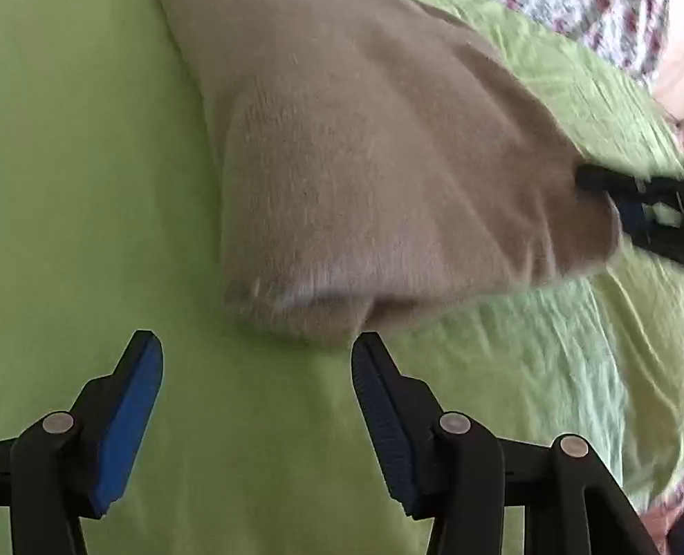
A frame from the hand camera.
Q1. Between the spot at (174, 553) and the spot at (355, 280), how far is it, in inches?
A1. ~4 inches

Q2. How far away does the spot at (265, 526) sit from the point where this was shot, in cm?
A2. ~12 centimetres

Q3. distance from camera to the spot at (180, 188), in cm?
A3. ~17 centimetres

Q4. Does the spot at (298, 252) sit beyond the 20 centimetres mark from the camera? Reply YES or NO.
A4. NO

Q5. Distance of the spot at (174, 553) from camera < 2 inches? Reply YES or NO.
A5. NO

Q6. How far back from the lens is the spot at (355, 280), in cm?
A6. ~14 centimetres

